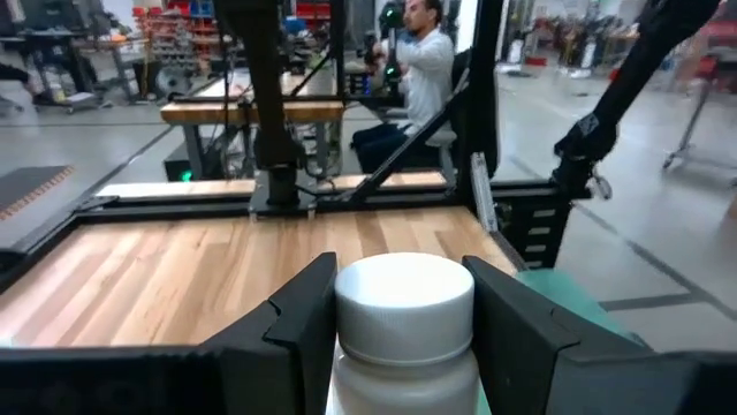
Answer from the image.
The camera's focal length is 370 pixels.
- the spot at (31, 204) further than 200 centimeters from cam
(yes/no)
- yes
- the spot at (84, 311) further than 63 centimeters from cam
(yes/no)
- no
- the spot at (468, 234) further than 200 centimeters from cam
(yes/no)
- no
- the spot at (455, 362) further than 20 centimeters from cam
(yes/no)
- no
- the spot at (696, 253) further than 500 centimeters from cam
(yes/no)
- no
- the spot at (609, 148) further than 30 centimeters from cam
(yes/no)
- yes
